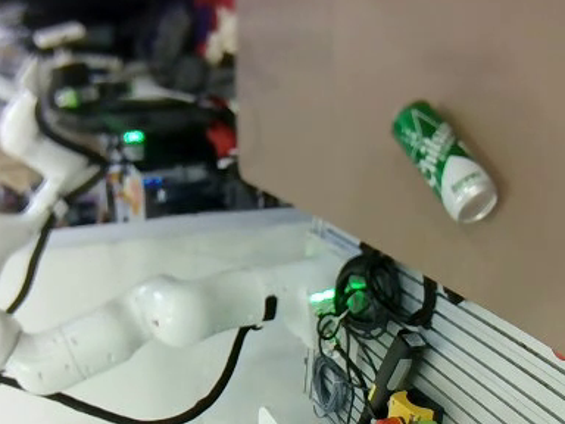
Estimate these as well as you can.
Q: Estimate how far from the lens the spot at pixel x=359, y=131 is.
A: 0.669 metres
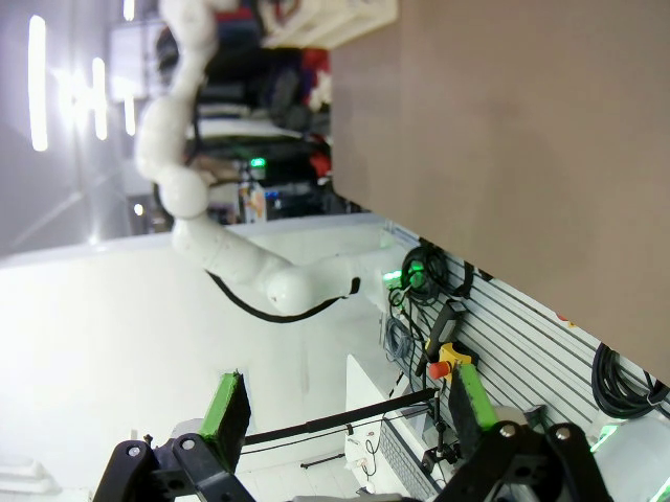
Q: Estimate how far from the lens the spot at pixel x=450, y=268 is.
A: 0.788 metres
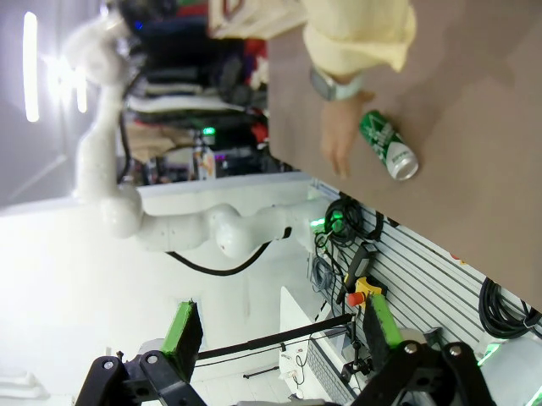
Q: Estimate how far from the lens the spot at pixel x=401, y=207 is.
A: 0.507 metres
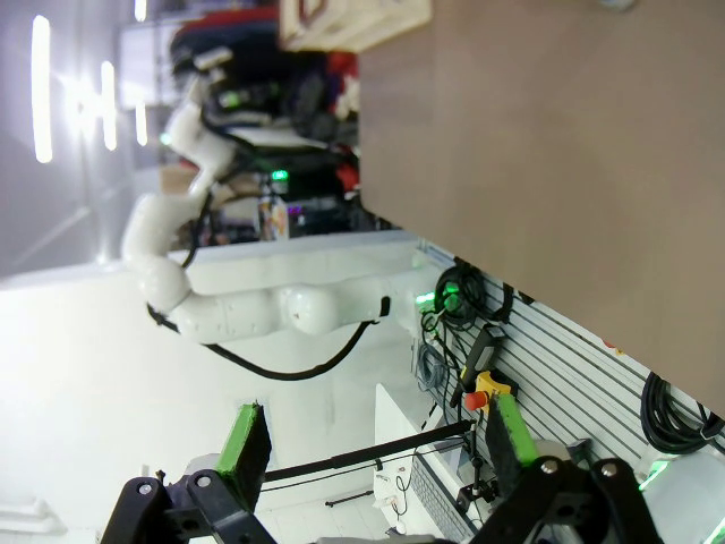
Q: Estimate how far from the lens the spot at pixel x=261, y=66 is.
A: 1.479 metres
